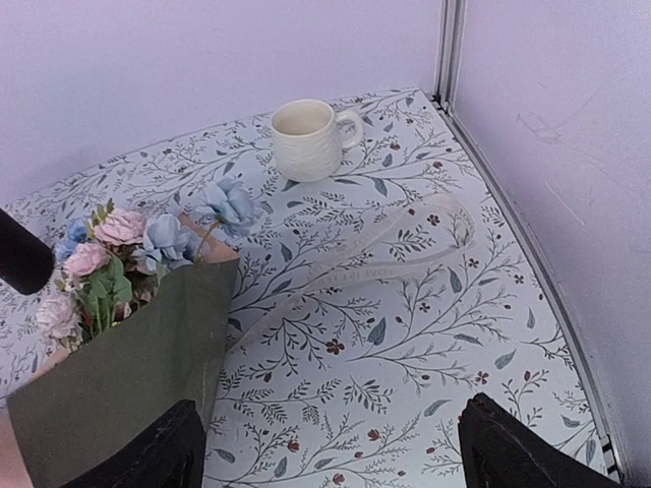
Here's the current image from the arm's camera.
**How far back from the lens is pixel <79, 256>? No need to be exact.**
Somewhere near 0.32 meters.

**Pixel <346, 432> from pixel <32, 243>, distance? No need to be exact.**
About 0.54 meters, straight-line.

**What distance is pixel <367, 182> from the camera at? No need to be exact.**
Estimated at 0.49 meters.

**Order pixel <346, 432> and pixel <463, 114> by distance to the camera: which is closest?**
Pixel <346, 432> is the nearer one.

**Say whether pixel <249, 156> is located less than 1 meter from the camera that shot this.**
yep

**How far is pixel <195, 207> to pixel <79, 256>? No need to be exact.**
Around 0.20 meters, point to point.

